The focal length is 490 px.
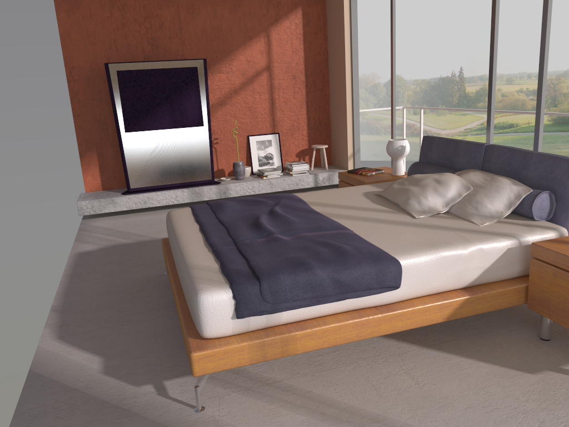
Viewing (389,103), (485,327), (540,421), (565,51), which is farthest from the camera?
(389,103)

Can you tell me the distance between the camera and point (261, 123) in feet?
22.8

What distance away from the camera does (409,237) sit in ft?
9.51

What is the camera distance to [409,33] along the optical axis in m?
21.8

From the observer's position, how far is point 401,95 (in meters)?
22.6

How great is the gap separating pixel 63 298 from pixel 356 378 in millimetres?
2411

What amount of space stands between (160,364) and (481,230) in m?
2.02

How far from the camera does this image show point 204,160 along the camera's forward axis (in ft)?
20.8

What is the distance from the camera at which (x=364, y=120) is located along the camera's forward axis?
77.2 feet

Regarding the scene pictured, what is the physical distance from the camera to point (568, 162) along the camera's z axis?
3.00 meters

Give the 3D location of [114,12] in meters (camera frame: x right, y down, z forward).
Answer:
(-2.10, -2.48, 6.08)

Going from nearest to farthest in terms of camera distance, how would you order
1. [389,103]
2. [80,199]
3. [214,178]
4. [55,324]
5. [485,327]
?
[485,327], [55,324], [80,199], [214,178], [389,103]

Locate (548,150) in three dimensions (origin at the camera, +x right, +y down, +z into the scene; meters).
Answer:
(11.23, -2.68, 20.94)

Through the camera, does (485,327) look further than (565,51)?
No

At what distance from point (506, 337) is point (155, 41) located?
5385 mm

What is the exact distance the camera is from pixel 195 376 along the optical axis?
230cm

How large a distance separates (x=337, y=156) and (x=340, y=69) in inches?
48.3

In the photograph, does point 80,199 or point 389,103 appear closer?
point 80,199

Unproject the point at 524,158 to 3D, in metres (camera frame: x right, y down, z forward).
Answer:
(1.61, -0.37, 3.32)

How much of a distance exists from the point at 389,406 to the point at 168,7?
5640 mm

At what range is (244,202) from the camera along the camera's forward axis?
3.91m

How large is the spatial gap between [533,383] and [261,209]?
2.03 metres

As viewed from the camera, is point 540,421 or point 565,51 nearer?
point 540,421
